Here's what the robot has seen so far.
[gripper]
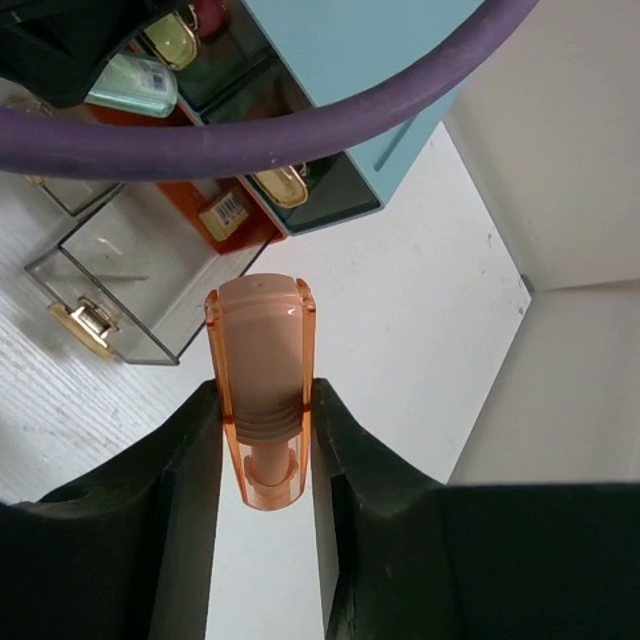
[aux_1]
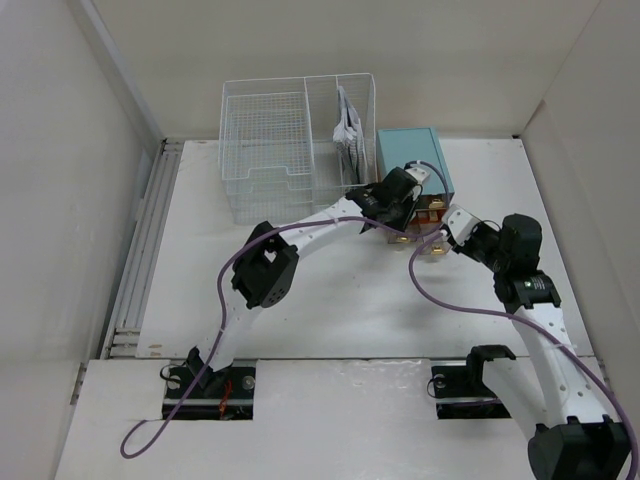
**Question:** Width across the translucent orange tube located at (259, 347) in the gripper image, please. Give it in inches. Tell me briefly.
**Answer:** Roughly 0.9 inches.

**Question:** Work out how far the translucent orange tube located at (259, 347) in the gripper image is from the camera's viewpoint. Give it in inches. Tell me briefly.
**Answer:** About 5.0 inches from the camera.

